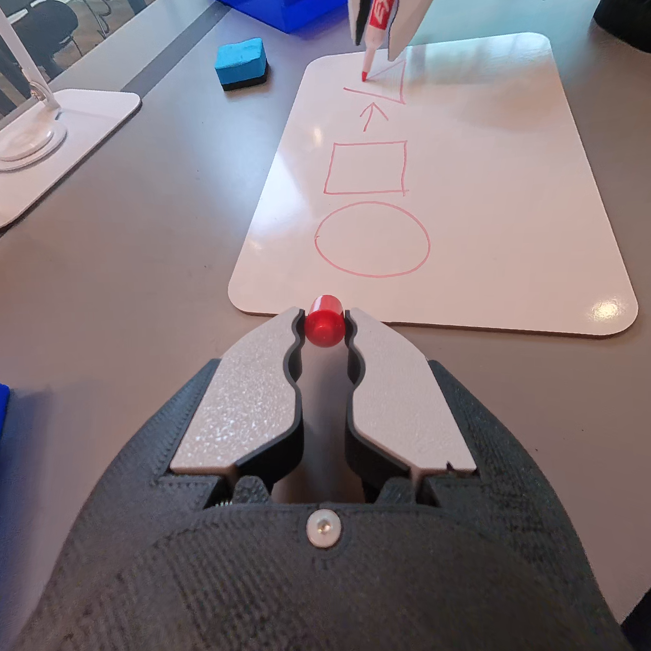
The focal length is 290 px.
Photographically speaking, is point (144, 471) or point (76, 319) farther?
point (76, 319)

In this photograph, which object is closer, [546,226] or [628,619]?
[628,619]

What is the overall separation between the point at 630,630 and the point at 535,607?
0.370 ft

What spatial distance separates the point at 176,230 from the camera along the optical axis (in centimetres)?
23.1

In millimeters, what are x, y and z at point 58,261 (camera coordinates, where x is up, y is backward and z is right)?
(52, -236, -217)

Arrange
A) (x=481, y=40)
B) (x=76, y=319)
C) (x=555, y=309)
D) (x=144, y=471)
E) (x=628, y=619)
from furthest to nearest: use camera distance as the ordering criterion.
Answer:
(x=481, y=40), (x=76, y=319), (x=555, y=309), (x=628, y=619), (x=144, y=471)

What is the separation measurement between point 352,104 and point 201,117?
0.520 feet

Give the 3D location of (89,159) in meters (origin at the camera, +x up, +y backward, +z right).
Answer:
(0.171, -0.302, -0.244)

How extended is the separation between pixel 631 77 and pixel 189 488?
39.4cm

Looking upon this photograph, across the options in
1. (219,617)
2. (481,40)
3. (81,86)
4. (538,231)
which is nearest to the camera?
(219,617)

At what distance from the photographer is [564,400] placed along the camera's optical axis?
0.14 m

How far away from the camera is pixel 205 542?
0.155 ft

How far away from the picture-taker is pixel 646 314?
0.15 m

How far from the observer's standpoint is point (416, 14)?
0.777 ft

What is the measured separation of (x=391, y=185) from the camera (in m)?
0.22

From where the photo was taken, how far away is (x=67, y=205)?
0.27m

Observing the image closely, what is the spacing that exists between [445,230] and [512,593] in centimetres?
18.7

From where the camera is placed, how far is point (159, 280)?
21.0cm

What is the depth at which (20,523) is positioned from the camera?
0.14m

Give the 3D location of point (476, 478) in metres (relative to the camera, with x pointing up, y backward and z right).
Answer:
(-0.033, -0.061, 0.032)

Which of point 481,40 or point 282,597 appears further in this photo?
point 481,40

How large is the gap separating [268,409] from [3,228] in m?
0.36

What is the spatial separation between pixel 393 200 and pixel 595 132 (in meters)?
0.15
